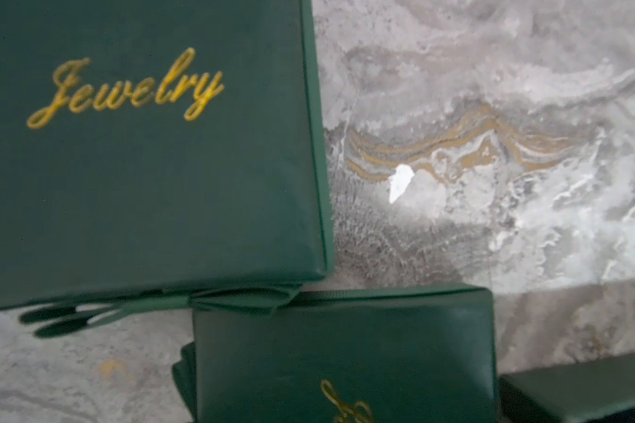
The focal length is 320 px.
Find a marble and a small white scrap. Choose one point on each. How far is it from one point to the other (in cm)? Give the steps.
Marble: pixel (578, 106), depth ≈ 10.7 cm
Small white scrap: pixel (401, 177), depth ≈ 10.7 cm
Offset across the image ≈ 6.4 cm
Depth offset = 10.7 − 10.7 = 0.0 cm
Distance = √(offset across the image² + depth offset²) = √(6.4² + 0.0²) = 6.4 cm
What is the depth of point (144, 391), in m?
0.107
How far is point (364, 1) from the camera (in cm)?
10.7
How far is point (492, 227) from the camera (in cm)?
10.7
